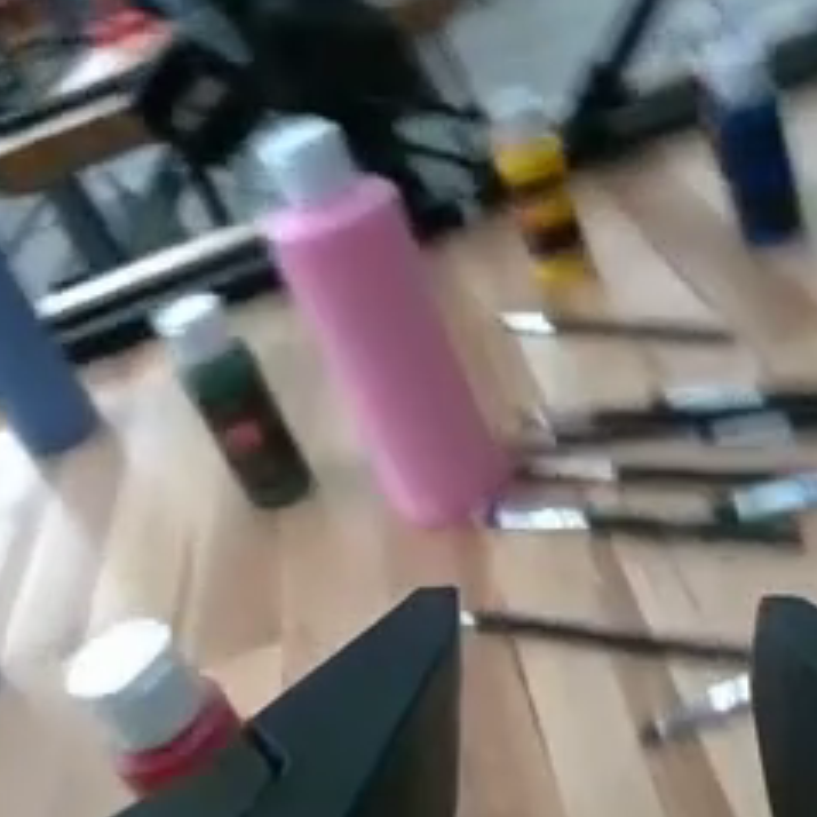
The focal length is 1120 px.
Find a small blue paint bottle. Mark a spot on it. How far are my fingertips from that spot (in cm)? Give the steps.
Where the fingertips would meet: at (611, 664), depth: about 11.0 cm
Small blue paint bottle: at (743, 104), depth: about 53.1 cm
Forward = object depth - fingertip depth = 53.1 - 11.0 = 42.1 cm
Right of the fingertips: about 10.2 cm
Down from the fingertips: about -19.4 cm
Straight-line distance = sqrt(forward^2 + right^2 + down^2) = sqrt(42.1^2 + 10.2^2 + (-19.4)^2) = 47.5 cm
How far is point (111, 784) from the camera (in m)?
0.390
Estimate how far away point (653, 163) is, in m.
0.717
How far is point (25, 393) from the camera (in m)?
0.633
